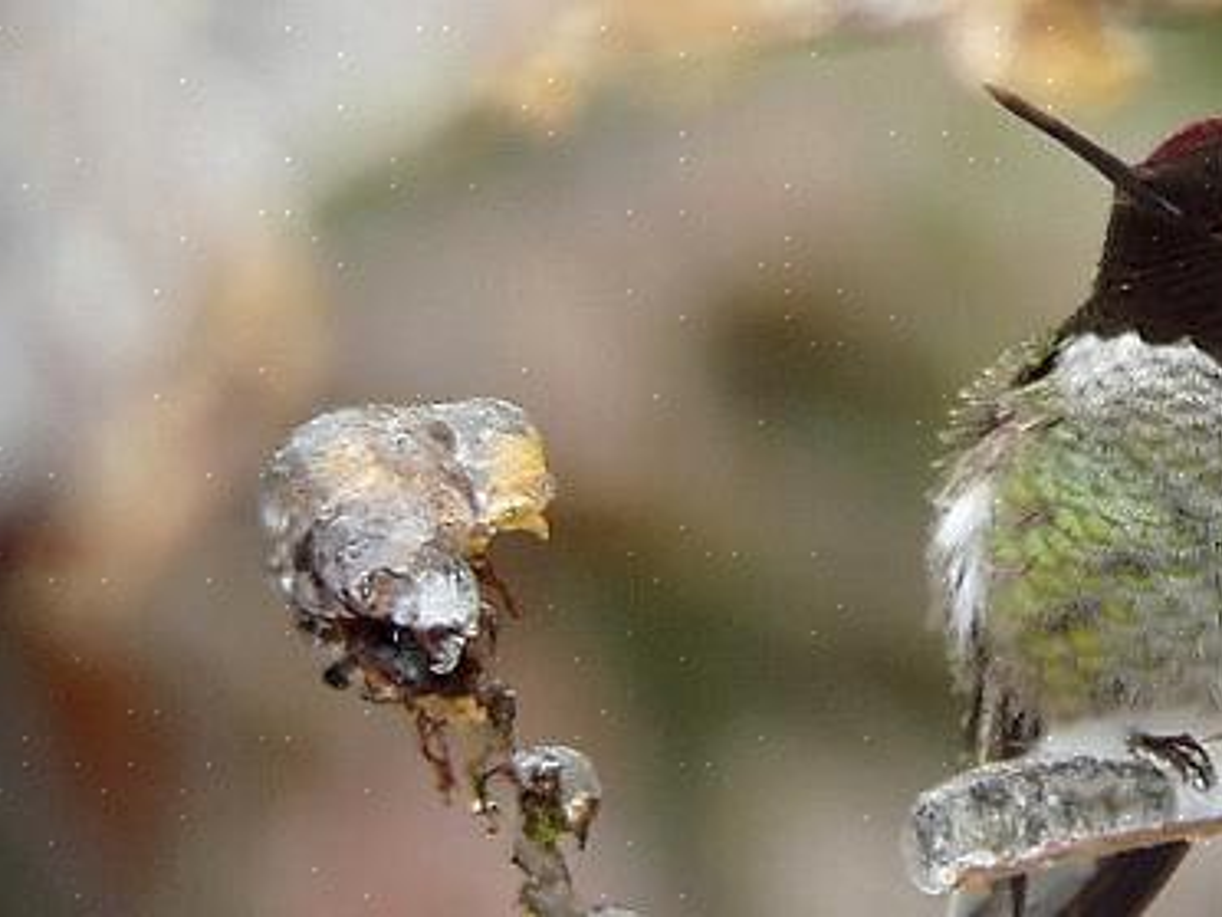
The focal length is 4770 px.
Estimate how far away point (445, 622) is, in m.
0.269
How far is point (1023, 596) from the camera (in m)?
0.389
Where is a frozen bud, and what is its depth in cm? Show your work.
Position in the image: (399, 530)
Edge pixels: (333, 678), (481, 399)
Span in the image = √((481 - 333)² + (678 - 399)²) = 316 px
Real span ≈ 1.8 cm
Depth = focal length · real span / span in the image = 4770 · 1.8 / 316 = 27.2 cm
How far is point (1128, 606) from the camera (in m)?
0.387
